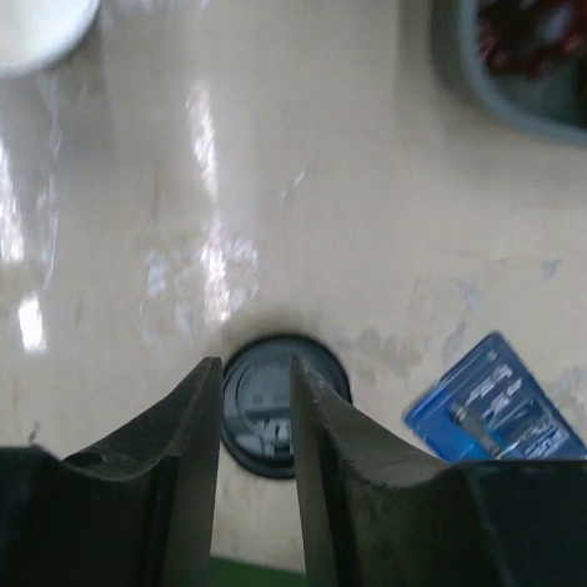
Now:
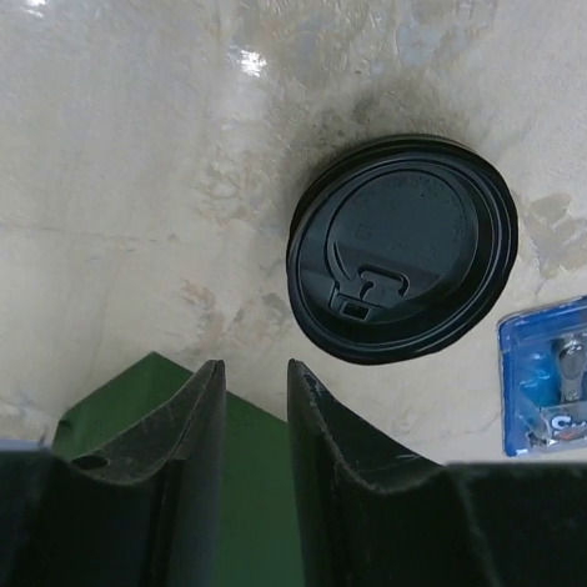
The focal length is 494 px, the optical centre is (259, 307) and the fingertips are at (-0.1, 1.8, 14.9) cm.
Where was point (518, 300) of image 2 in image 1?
[401, 398]
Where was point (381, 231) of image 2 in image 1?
[267, 393]
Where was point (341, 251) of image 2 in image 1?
[250, 415]
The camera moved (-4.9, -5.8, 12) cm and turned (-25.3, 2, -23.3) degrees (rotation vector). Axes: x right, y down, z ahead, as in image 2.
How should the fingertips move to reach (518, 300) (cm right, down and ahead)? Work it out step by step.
Match in image 1: (401, 398)
Lens distortion: small
With the camera's turn undone = (401, 398) rotated by (25.3, -2, 23.3) degrees = (379, 228)
Shift in x = 379 - 518 = -139 px
Pixels from centre = 379 - 259 = 120 px
Depth = (focal length * move right - pixels from centre * move ahead) / shift = (494 * (-4.9) - 120 * 12) / (-139) = (-2420.6 - 1440) / (-139) = -3860.6 / (-139) = 27.8 cm
Right of the camera ~ 14.8 cm
Down from the camera ~ -0.4 cm
From the fingertips = (right, down, depth) - fingertips = (14.8, -0.4, 27.8) - (-0.1, 1.8, 14.9) = (14.9, -2.2, 12.9) cm
Would the fingertips close on that exact spot? no
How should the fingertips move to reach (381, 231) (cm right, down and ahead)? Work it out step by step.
Match in image 1: (267, 393)
Lens distortion: small
With the camera's turn undone = (267, 393) rotated by (25.3, -2, 23.3) degrees = (260, 169)
Shift in x = 260 - 381 = -121 px
Pixels from centre = 260 - 259 = 1 px
Depth = (focal length * move right - pixels from centre * move ahead) / shift = (494 * (-4.9) - 1 * 12) / (-121) = (-2420.6 - 12) / (-121) = -2432.6 / (-121) = 20.1 cm
Right of the camera = (x - centre x) * depth / focal length = (381 - 259) * 20.1 / 494 = 5.0 cm
Down from the camera = (y - centre y) * depth / focal length = (231 - 307) * 20.1 / 494 = -3.1 cm
From the fingertips = (right, down, depth) - fingertips = (5.0, -3.1, 20.1) - (-0.1, 1.8, 14.9) = (5.1, -4.9, 5.2) cm
Would the fingertips close on that exact spot? no
